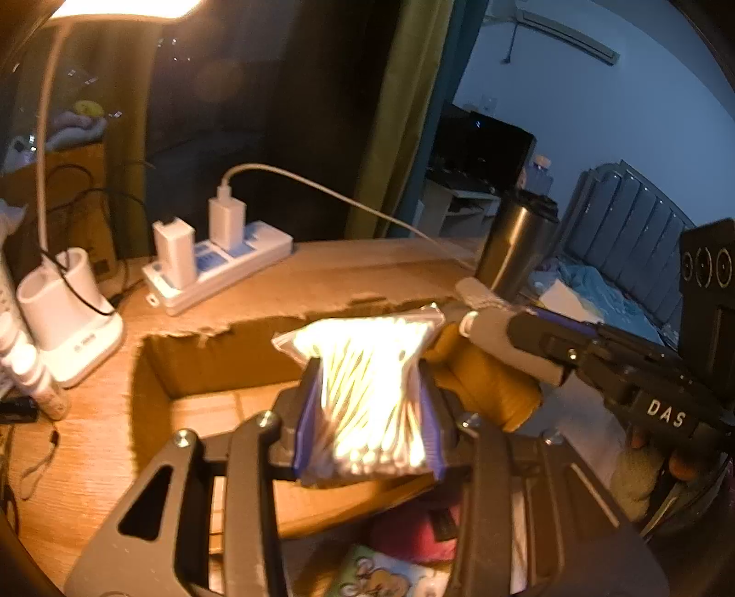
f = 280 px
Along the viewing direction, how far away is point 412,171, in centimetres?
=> 94.2 cm
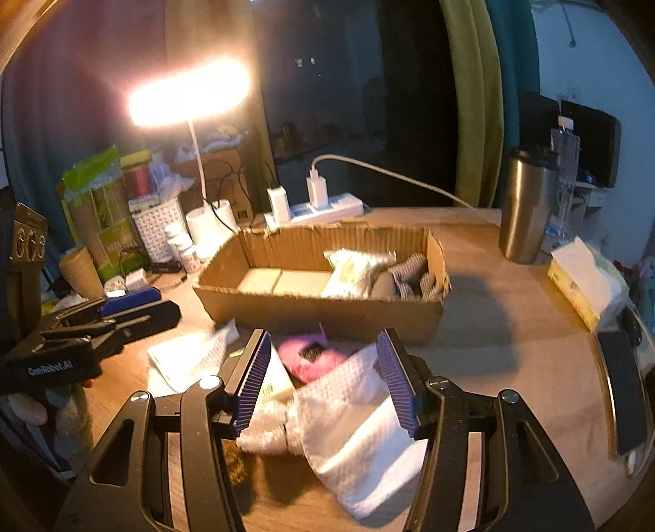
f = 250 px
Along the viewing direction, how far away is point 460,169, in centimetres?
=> 76.6 cm
